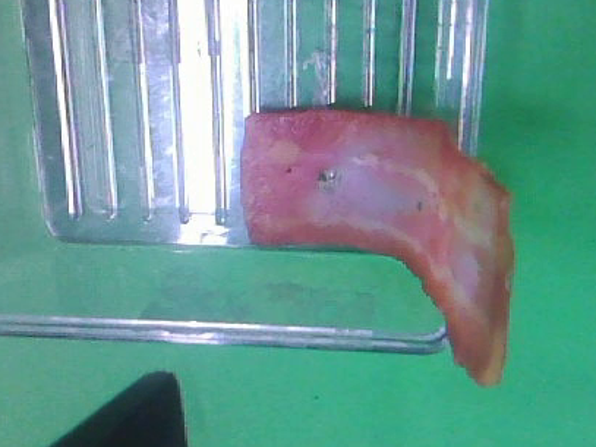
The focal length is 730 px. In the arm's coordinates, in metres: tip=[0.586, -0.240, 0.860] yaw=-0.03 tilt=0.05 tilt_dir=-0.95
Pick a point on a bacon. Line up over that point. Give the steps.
Bacon: at (380, 183)
Spot straight below the gripper: (391, 196)
Offset right in the image ≈ -0.003 m
Offset up in the image ≈ 0.003 m
Image right, in the arm's axes = (cos(yaw), sin(yaw)) = (cos(-0.03), sin(-0.03)) = (1.000, -0.030)
Image up, in the arm's axes = (-sin(yaw), cos(yaw)) = (0.030, 1.000)
Move = offset right · image right + offset up · image up = -0.003 · (1.000, -0.030) + 0.003 · (0.030, 1.000) = (-0.003, 0.003) m
Goal = tip + move = (0.586, -0.240) + (-0.003, 0.003) = (0.583, -0.237) m
Distance to move = √((-0.003)² + 0.003²) = 0.004 m
Already lined up (within 0.02 m)? 0.004 < 0.02, so yes
